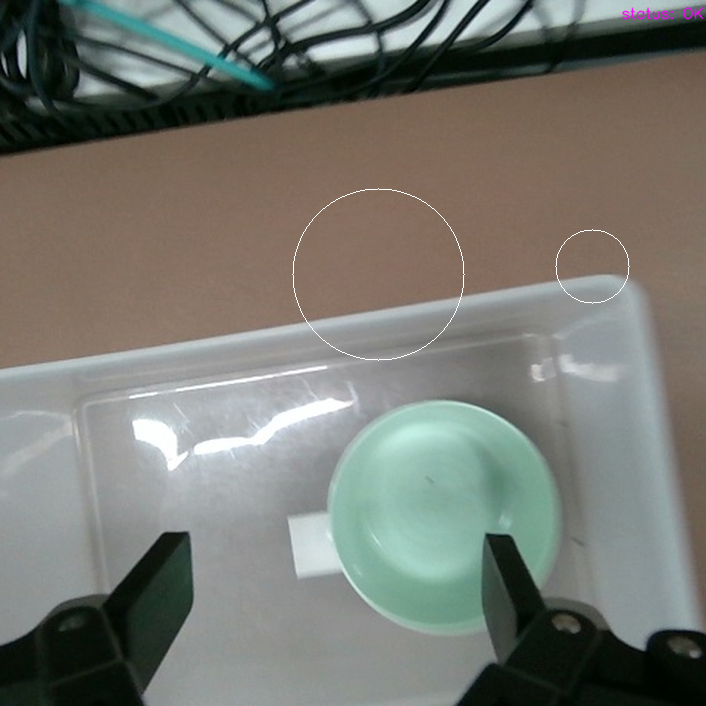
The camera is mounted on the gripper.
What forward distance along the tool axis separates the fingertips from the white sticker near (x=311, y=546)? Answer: The white sticker near (x=311, y=546) is 0.18 m ahead.
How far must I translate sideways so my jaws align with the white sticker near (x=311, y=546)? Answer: About 0.03 m to the left.
